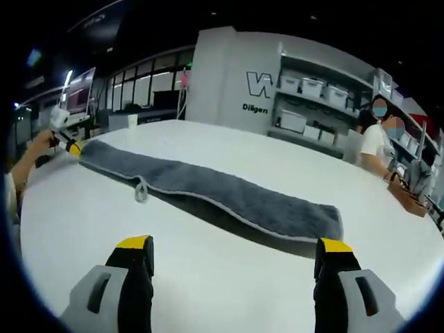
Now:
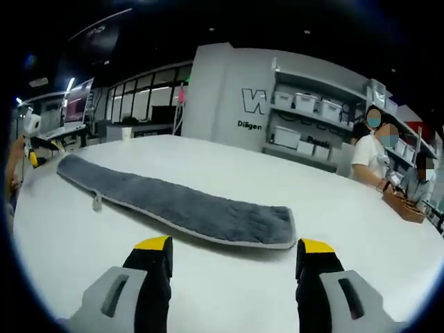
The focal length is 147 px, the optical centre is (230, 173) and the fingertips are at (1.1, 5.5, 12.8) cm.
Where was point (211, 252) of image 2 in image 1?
[256, 244]
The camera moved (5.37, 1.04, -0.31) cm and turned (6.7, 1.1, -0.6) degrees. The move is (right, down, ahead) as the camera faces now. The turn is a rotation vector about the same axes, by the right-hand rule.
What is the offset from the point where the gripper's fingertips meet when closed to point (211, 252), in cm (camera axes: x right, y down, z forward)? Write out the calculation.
Match in image 1: (256, 244)
Lens distortion: too large to triangulate
Estimated depth ≈ 18.0 cm
Right of the camera ≈ -2.6 cm
Down from the camera ≈ 10.9 cm
Offset = (right, down, depth) - fingertips = (-2.6, 10.9, 18.0) - (1.1, 5.5, 12.8) = (-3.7, 5.4, 5.2) cm
If I closed now, would that point be between the fingertips? no
